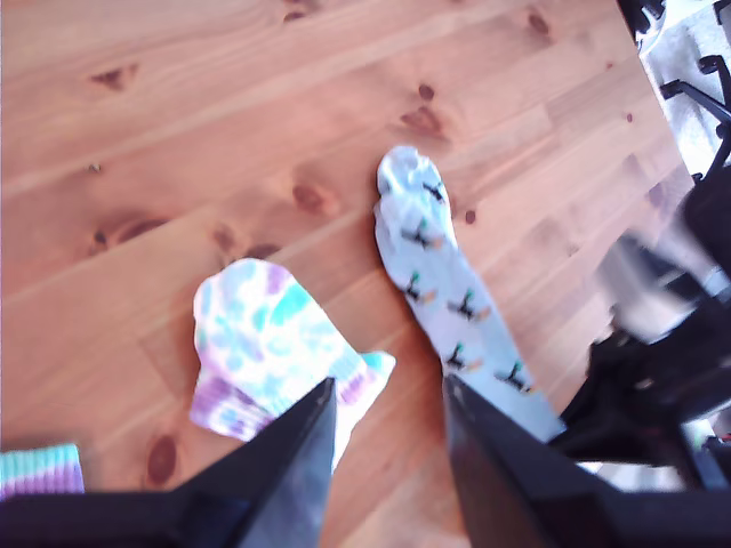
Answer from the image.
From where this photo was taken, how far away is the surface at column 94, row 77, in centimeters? 30 centimeters
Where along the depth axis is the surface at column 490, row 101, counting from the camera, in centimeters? 47 centimeters
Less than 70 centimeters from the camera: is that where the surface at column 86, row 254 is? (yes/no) yes
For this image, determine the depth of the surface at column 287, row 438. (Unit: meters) 0.10 meters
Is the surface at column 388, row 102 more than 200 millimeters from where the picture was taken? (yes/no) yes
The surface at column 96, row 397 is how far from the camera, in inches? 11 inches
